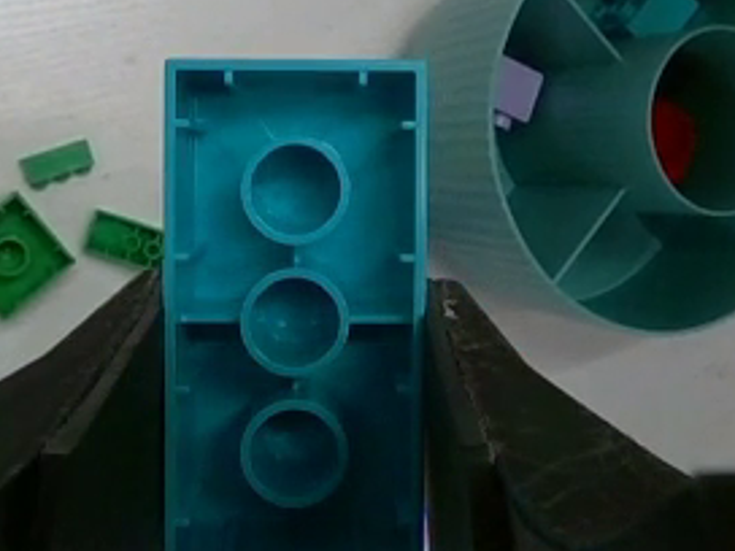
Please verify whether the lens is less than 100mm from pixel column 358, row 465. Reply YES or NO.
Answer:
NO
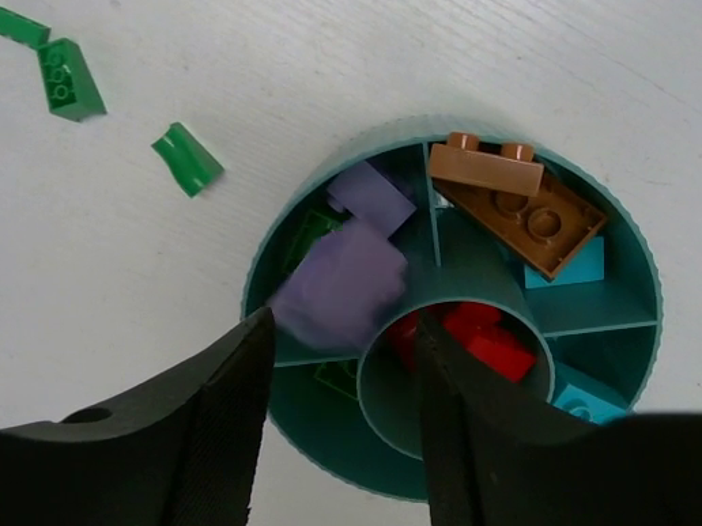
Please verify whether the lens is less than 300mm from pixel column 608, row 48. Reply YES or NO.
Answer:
YES
